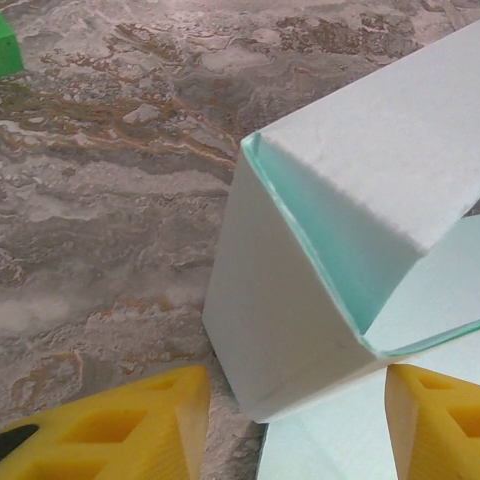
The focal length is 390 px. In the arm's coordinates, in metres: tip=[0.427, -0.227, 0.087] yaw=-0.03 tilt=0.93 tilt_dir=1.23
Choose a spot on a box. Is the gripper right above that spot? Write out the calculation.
Box: pixel (366, 199)
Spot straight below the gripper: (296, 388)
Offset right in the image ~ -0.006 m (as if seen from straight overhead; perspective puts the point's pixel right of the landing spot)
Offset up in the image ~ 0.026 m
Image right, in the arm's axes = (cos(yaw), sin(yaw)) = (cos(-0.03), sin(-0.03)) = (1.000, -0.030)
Image up, in the arm's axes = (-sin(yaw), cos(yaw)) = (0.030, 1.000)
Move = offset right * image right + offset up * image up = -0.006 * (1.000, -0.030) + 0.026 * (0.030, 1.000) = (-0.005, 0.026) m
Target = tip + move = (0.427, -0.227) + (-0.005, 0.026) = (0.422, -0.201) m
Length of the move = sqrt((-0.005)**2 + 0.026**2) = 0.026 m
Lined up (within 0.02 m)? 0.026 >= 0.02, so no
